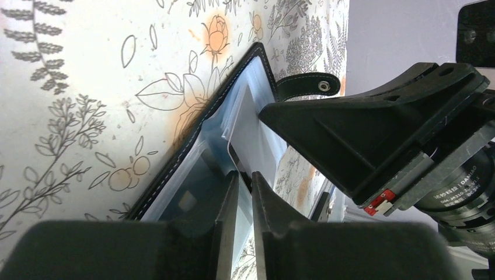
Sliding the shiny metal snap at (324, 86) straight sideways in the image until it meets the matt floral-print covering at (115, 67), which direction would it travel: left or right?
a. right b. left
b
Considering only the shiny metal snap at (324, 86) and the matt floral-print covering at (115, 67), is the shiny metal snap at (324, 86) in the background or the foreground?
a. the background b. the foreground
a
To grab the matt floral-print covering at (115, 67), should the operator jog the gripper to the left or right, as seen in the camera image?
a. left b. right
a
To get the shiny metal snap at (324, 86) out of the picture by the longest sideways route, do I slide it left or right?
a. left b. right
a
